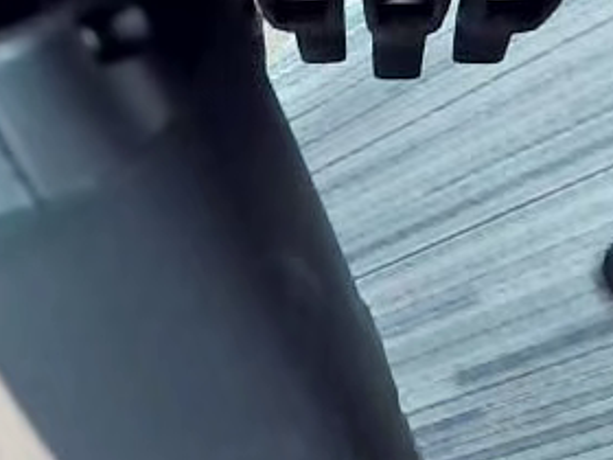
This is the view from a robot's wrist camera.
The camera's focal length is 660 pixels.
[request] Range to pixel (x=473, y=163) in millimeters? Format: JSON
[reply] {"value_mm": 607}
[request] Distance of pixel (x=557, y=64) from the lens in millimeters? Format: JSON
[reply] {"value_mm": 577}
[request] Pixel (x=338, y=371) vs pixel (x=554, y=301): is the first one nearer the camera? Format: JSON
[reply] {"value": true}
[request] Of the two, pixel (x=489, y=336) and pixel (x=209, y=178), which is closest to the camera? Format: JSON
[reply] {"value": "pixel (x=209, y=178)"}
